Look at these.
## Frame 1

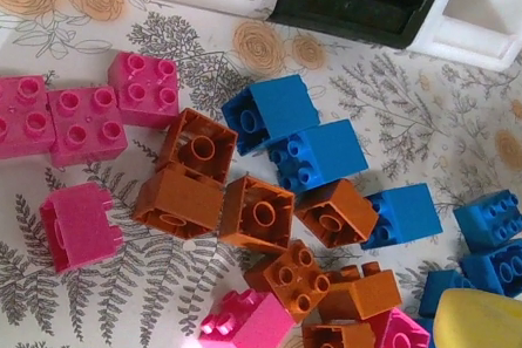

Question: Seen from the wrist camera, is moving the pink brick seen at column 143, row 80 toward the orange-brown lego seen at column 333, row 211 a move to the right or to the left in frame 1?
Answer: right

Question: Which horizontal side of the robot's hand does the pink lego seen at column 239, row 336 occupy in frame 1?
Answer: right

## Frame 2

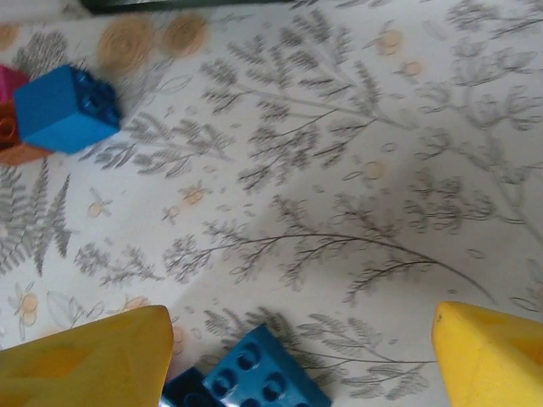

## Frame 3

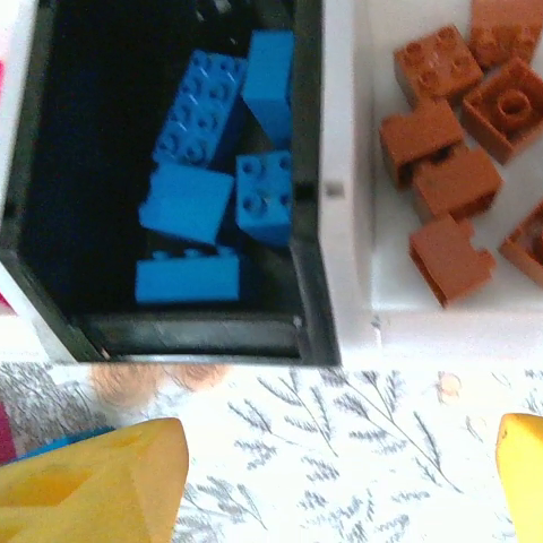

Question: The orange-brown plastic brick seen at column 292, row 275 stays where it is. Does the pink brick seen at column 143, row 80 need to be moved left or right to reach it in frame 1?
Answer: right

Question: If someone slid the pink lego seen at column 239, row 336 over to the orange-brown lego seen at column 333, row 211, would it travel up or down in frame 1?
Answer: up

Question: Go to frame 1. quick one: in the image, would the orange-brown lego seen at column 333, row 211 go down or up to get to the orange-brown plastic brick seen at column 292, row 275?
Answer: down

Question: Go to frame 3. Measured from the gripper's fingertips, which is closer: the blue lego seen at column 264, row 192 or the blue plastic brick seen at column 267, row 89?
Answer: the blue lego

